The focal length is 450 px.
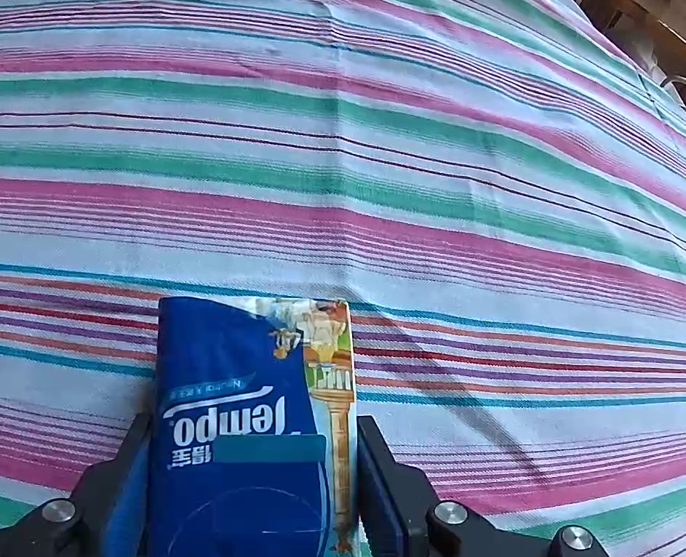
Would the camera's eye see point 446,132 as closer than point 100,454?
No

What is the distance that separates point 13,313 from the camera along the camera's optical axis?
11.8 cm

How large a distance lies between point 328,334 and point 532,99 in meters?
0.225

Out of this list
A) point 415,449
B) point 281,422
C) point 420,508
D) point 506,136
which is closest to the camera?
point 420,508

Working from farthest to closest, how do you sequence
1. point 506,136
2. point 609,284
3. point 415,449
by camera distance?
point 506,136, point 609,284, point 415,449

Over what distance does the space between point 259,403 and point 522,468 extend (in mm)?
103

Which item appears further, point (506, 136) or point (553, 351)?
point (506, 136)

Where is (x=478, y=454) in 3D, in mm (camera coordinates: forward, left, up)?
(142, -49, -59)

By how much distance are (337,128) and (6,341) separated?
0.517 ft

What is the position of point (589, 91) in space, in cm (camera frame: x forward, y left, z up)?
(29.1, -20.0, 14.5)

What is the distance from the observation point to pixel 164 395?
0.103 metres

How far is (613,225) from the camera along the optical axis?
8.83 inches

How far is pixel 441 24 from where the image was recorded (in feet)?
0.867

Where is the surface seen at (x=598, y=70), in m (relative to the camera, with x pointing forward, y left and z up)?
(0.319, -0.235, 0.182)

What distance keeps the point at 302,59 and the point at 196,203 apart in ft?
0.346

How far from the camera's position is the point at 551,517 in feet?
0.453

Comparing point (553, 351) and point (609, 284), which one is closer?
point (553, 351)

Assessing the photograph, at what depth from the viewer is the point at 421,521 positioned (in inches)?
3.11

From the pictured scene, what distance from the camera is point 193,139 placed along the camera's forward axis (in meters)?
0.169

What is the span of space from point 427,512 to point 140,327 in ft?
0.329

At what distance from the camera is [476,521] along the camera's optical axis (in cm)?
7.8

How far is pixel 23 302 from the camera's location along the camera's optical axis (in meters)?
0.120

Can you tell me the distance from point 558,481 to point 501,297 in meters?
0.077
